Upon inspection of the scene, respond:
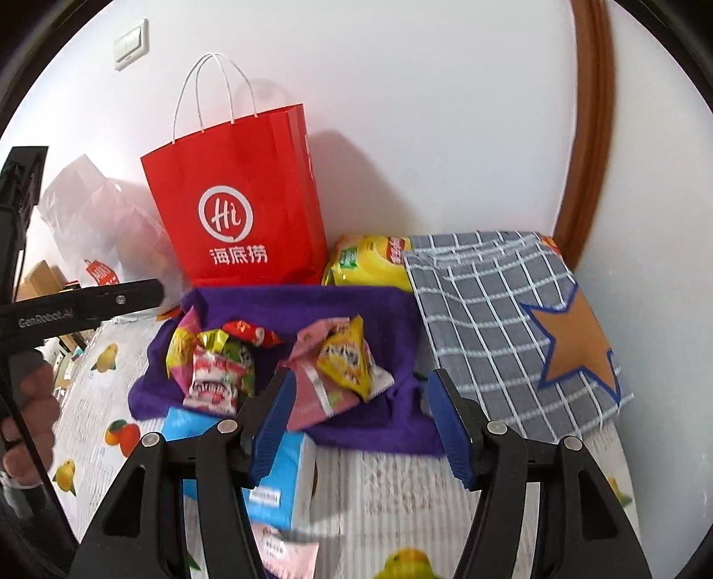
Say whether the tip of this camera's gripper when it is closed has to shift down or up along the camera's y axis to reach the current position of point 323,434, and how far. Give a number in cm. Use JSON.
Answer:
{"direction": "down", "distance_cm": 8.4}

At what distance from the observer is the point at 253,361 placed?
31.1 centimetres

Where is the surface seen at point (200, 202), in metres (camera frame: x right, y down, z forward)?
(-0.210, -0.131, 0.299)

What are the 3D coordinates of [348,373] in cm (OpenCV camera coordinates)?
(-1.2, 6.9, 26.3)

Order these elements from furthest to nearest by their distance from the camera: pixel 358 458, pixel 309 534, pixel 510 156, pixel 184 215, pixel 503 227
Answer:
1. pixel 503 227
2. pixel 510 156
3. pixel 184 215
4. pixel 358 458
5. pixel 309 534

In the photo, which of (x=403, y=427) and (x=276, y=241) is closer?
(x=403, y=427)

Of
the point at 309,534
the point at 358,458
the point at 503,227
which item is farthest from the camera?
the point at 503,227

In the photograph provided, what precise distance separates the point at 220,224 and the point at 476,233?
0.377 metres

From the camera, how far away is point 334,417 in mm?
264

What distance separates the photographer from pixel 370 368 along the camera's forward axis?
11.37 inches

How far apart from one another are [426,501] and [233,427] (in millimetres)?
220

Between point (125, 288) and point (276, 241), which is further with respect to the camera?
point (276, 241)

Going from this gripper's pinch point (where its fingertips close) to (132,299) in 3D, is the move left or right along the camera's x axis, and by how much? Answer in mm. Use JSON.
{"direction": "left", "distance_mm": 136}

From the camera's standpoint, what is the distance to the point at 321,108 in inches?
12.89

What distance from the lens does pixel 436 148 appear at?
0.369m

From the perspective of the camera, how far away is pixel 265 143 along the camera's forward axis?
248 mm

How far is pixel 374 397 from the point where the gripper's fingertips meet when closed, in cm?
16.4

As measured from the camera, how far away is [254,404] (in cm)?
8.6

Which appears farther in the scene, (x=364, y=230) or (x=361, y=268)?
(x=364, y=230)

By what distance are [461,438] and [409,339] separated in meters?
0.232

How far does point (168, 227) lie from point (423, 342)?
1.295 feet

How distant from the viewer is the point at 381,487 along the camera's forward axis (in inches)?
8.55

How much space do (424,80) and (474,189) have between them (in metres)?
0.203

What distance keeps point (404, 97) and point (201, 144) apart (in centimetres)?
28.4

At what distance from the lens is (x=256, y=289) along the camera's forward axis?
386mm

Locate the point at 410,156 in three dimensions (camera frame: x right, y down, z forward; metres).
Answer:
(0.076, -0.228, 0.380)

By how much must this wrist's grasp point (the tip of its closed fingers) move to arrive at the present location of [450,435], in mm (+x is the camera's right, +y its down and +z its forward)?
(29, 8, -47)
